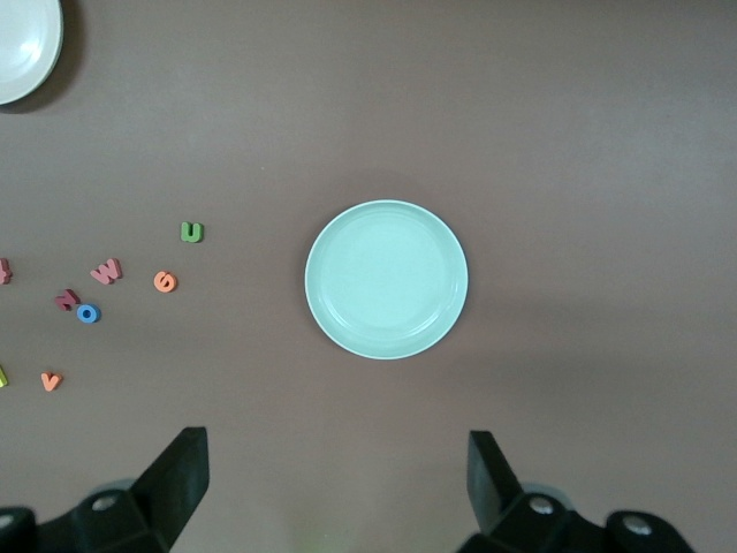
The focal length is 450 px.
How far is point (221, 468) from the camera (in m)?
0.626
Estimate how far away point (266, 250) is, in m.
0.562
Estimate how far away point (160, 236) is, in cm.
55.9
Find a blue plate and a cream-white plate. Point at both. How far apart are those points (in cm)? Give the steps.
Blue plate: at (387, 271), depth: about 56.0 cm
Cream-white plate: at (31, 28), depth: about 50.3 cm
Offset across the image: about 49.0 cm
Depth offset = 56.0 - 50.3 = 5.7 cm
Straight-line distance = sqrt(offset across the image^2 + depth offset^2) = sqrt(49.0^2 + 5.7^2) = 49.3 cm
